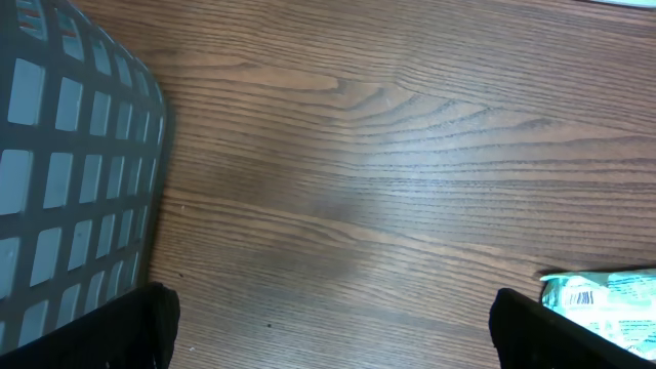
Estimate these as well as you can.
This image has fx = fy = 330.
In end-effector coordinates, the vertical delta from the gripper's pointing axis to the grey slatted basket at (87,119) is 3 centimetres up.
Depth-wise, along the approach, the grey slatted basket lies in front of the fingers by 9 centimetres.
Laterally, the grey slatted basket lies away from the gripper tips by 12 centimetres left.
